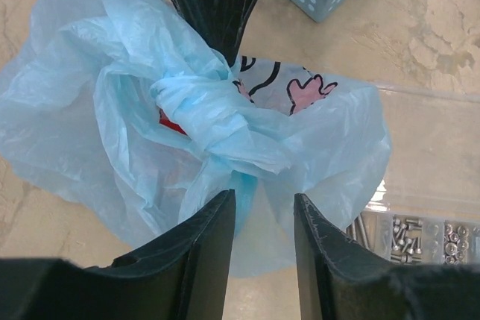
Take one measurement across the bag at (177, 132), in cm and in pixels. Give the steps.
True size ≈ 24.8 cm
Edge pixels: (14, 59), (358, 213)
Apparent size = √((358 − 14)² + (213 − 59)²) = 377 px
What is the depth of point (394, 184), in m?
0.352
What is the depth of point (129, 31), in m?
0.141
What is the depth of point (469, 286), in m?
0.033
